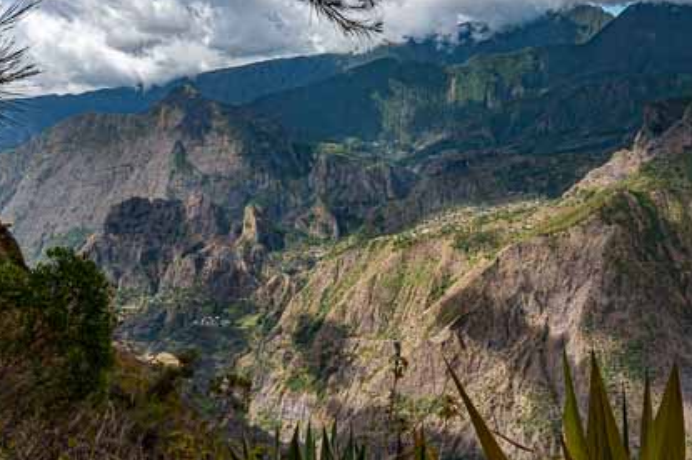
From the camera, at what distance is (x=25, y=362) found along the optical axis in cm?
902

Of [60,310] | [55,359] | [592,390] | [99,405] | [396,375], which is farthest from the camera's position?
[60,310]

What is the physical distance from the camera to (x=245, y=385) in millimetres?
4625

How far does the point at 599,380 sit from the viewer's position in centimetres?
211

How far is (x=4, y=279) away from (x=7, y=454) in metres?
11.3

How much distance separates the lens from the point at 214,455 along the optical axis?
3.78 m

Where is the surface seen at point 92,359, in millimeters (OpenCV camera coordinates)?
(-6102, 3122, 15503)

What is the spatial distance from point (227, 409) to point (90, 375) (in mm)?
10495

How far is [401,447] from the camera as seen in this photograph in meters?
2.81

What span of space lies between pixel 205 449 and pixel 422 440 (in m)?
1.62

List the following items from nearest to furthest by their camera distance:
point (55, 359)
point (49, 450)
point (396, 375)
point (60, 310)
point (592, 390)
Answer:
point (592, 390) → point (396, 375) → point (49, 450) → point (55, 359) → point (60, 310)

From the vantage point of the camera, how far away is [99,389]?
43.5ft

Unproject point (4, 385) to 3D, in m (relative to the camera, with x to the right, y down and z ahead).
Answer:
(-2.05, 0.94, 3.89)

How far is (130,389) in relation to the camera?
1587 cm

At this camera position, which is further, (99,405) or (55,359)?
(55,359)

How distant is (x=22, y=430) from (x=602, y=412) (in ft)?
12.6

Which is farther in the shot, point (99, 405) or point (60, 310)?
point (60, 310)

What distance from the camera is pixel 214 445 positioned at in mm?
4052

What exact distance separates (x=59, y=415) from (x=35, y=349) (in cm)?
735

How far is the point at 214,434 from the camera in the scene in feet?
14.1

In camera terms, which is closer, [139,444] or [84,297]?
[139,444]

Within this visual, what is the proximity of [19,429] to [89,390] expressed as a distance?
373 inches

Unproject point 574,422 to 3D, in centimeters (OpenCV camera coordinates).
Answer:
(79, 67, 213)
